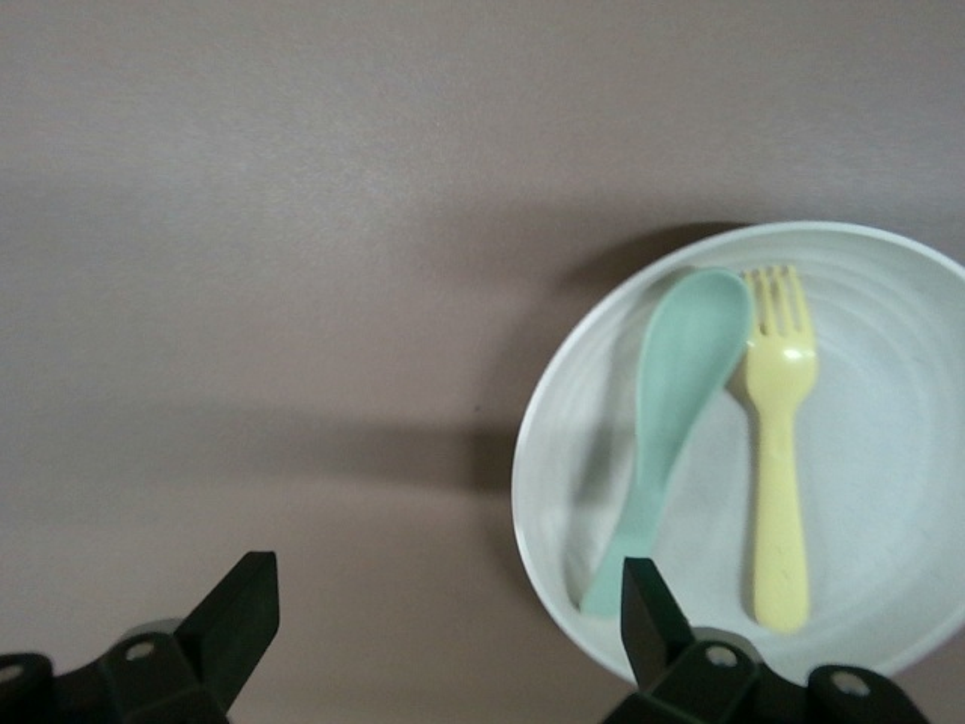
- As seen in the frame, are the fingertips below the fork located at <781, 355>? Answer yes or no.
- yes
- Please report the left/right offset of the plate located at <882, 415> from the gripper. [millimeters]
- 174 mm to the right
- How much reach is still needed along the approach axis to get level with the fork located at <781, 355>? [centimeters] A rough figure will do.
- 6 cm
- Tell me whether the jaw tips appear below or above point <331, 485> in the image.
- below
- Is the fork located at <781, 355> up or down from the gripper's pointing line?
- up
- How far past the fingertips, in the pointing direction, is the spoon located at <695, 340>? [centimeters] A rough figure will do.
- 6 cm
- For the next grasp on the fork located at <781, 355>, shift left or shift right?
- right
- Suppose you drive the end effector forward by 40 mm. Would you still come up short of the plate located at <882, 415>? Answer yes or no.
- yes
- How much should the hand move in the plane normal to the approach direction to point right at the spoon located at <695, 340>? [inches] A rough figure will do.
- 3 in to the right, then 3 in up
